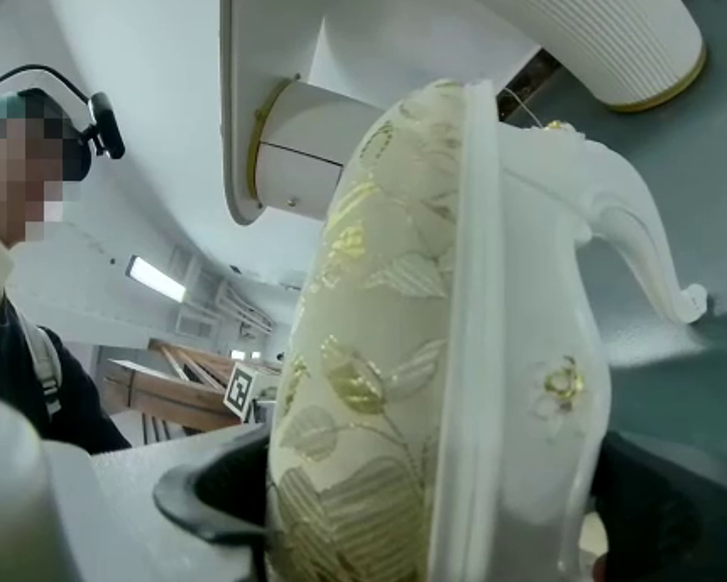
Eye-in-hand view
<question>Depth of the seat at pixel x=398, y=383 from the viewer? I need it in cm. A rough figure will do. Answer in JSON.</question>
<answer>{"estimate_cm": 6}</answer>
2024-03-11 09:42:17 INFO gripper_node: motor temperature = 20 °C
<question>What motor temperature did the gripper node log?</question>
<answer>The logged motor temperature was 20 °C.</answer>
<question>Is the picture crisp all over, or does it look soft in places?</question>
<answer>It looks rather soft and slightly blurry, especially in the background.</answer>
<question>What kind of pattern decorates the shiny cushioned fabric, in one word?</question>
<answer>Floral</answer>
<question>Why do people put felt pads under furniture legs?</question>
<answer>To avoid scratching the floor</answer>
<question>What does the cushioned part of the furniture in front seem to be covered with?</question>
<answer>It seems to be covered with a shiny woven fabric.</answer>
